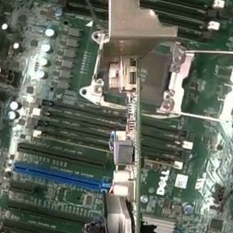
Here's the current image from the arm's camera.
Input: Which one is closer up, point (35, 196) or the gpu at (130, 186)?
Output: The gpu at (130, 186).
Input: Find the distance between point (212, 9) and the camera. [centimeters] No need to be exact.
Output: Approx. 32 cm.
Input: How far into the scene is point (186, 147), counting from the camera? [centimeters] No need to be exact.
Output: Approx. 32 cm.
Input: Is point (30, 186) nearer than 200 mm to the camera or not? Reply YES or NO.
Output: NO.
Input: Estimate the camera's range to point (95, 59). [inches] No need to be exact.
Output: Approx. 13 in.
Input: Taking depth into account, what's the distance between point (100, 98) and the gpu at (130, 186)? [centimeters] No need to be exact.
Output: Approx. 19 cm.
